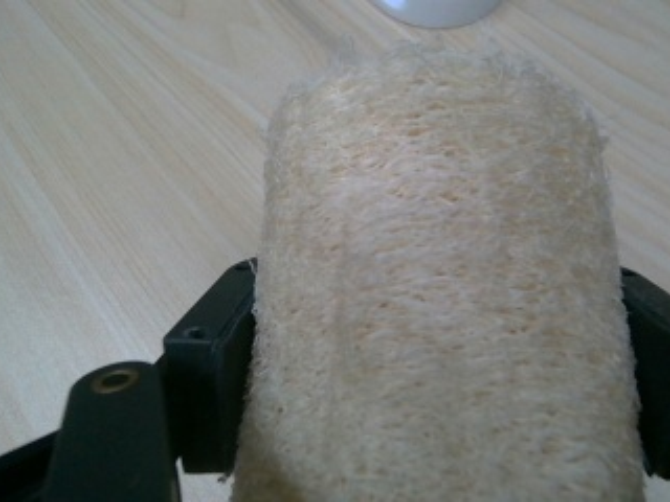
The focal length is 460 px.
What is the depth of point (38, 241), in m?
0.165
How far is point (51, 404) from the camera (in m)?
0.143
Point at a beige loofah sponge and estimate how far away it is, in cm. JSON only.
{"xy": [442, 283], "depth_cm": 6.3}
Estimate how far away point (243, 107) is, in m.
0.187
